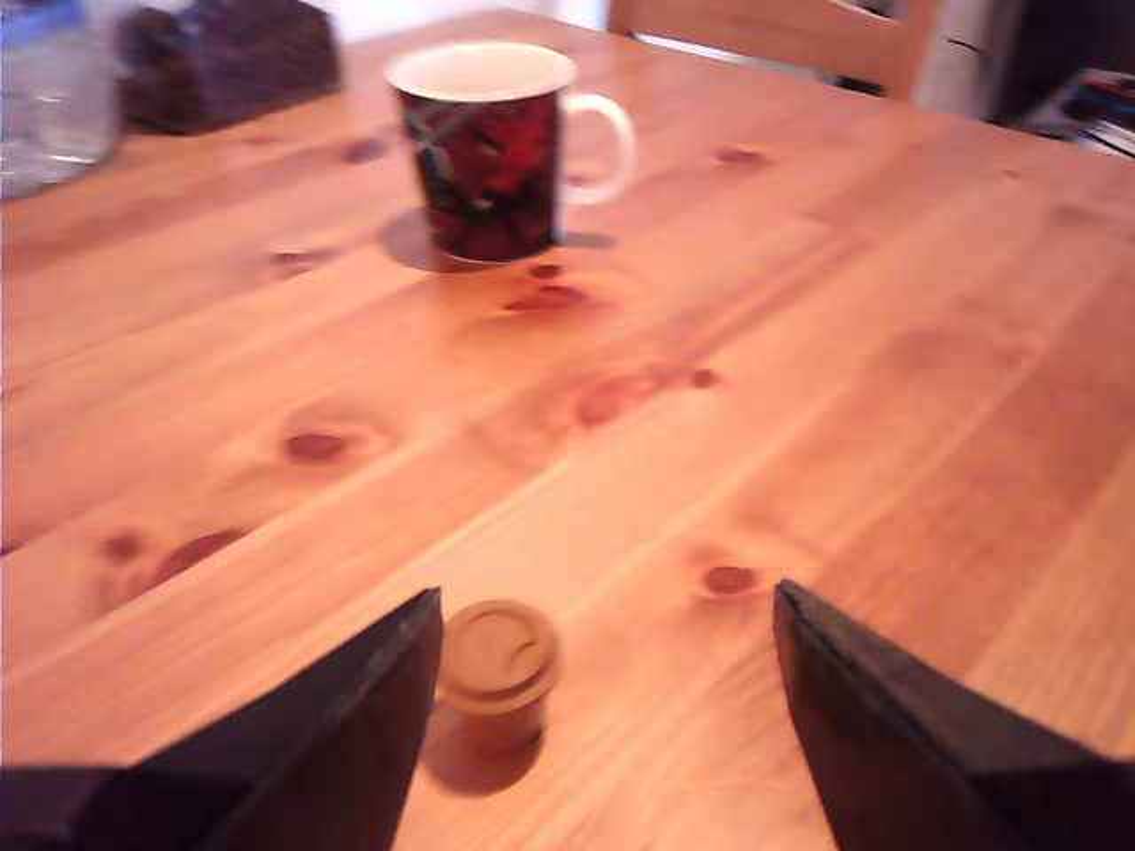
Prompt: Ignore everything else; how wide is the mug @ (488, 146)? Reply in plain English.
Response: Something like 97 millimeters.

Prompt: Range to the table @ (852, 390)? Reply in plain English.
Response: I'd estimate 309 millimeters.

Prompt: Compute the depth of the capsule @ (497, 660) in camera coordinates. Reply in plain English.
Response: Roughly 183 millimeters from the viewpoint.

